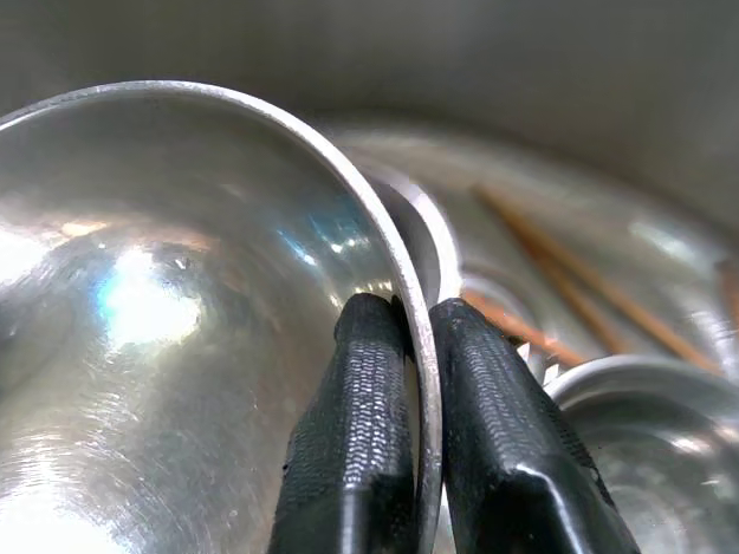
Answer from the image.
Relative to the camera, the spot at pixel (629, 399) sits at a depth of 23.0 centimetres.
The depth of the spot at pixel (121, 382) is 12.6 centimetres.
Judging by eye, the spot at pixel (448, 196) is 32.1 centimetres from the camera.
Between the spot at pixel (686, 235) and the spot at pixel (12, 249), the one more in the foreground is the spot at pixel (12, 249).
The spot at pixel (268, 267) appears at a camera distance of 12.3 centimetres.
